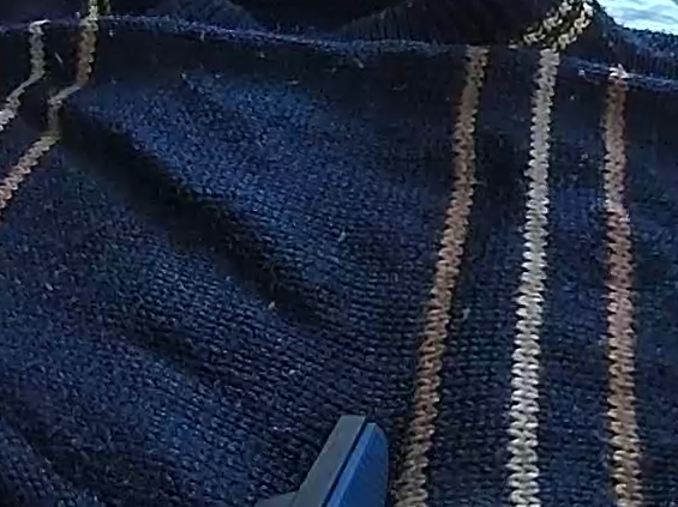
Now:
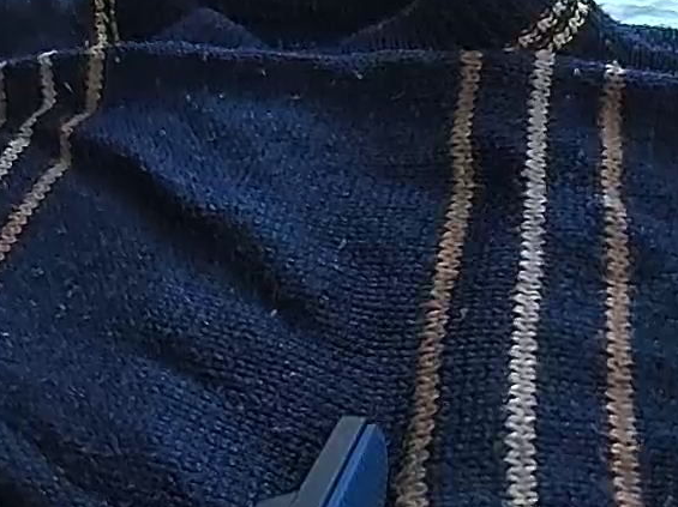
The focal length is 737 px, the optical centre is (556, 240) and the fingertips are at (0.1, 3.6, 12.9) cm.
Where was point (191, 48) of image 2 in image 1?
[188, 26]
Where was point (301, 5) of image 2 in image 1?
out of view
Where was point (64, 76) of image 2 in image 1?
[54, 46]
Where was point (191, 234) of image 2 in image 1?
[186, 218]
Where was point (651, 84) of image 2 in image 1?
[654, 89]
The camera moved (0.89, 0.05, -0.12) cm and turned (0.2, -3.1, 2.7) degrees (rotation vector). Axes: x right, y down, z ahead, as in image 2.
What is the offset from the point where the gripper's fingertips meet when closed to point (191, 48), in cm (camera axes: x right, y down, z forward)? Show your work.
Same point in image 1: (188, 26)
Lens distortion: noticeable, but triangulation still works here
Corrected for the turn = (188, 26) rotated by (-0.2, 3.1, -2.7) degrees = (228, 50)
Shift in x = 228 - 191 = 37 px
Pixels from centre = 228 - 556 = -328 px
Depth = (focal length * move right - pixels from centre * move ahead) / shift = (737 * 0.89 - (-328) * (-0.12)) / 37 = (655.93 - 39.36) / 37 = 616.57 / 37 = 16.7 cm
Right of the camera ~ -9.3 cm
Down from the camera ~ -4.9 cm
Offset = (right, down, depth) - fingertips = (-9.3, -4.9, 16.7) - (0.1, 3.6, 12.9) = (-9.4, -8.5, 3.8) cm
Between the fingers? no
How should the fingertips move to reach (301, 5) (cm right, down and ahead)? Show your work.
Same point in image 1: out of view, so can't triangulate
Estimated depth ~ 19.1 cm
Right of the camera ~ -7.2 cm
Down from the camera ~ -6.6 cm
Offset = (right, down, depth) - fingertips = (-7.2, -6.6, 19.1) - (0.1, 3.6, 12.9) = (-7.3, -10.2, 6.2) cm
Between the fingers? no
